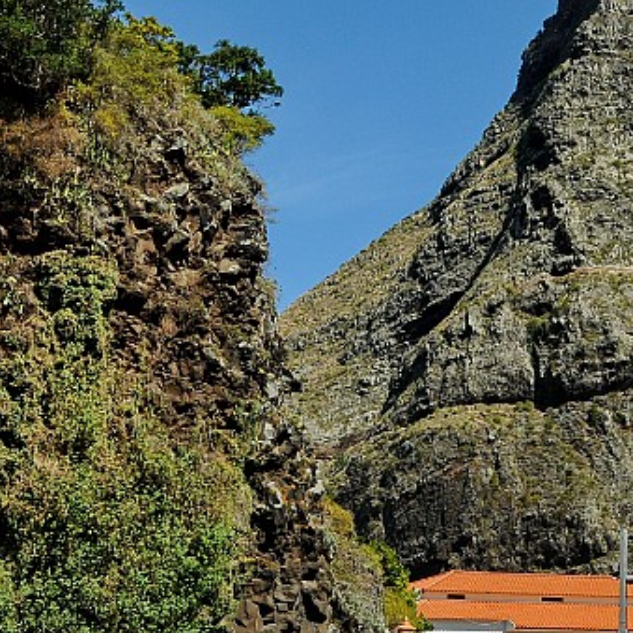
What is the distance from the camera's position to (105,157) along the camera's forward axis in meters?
46.0

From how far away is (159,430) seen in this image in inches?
1785

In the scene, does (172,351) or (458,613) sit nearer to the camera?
(172,351)

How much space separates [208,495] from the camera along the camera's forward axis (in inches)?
1770

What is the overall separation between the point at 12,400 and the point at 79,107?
28.3 ft

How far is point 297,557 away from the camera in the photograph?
48679 millimetres

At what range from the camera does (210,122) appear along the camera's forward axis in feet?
170

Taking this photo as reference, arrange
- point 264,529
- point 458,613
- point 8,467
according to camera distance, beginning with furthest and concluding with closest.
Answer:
point 458,613 → point 264,529 → point 8,467

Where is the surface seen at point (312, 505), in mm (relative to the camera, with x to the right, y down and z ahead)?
(-85, 5535, 50822)

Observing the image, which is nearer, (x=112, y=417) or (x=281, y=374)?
(x=112, y=417)

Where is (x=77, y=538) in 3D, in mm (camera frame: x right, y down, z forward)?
(-5466, 5104, 40368)

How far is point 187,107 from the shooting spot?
165 ft

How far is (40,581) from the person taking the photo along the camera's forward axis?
39.6m

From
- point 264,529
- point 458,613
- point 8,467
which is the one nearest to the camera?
point 8,467

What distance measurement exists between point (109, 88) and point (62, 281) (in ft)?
20.5

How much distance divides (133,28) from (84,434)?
14137 millimetres

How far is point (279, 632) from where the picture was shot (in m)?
46.9

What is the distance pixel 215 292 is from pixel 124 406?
6.51 meters

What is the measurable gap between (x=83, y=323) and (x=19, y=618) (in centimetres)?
812

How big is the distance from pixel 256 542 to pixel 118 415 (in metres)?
6.17

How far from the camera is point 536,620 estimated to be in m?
75.8

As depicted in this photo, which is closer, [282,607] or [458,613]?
[282,607]

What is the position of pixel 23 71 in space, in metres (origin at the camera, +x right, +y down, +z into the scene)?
(-7.39, -6.21, 43.99)
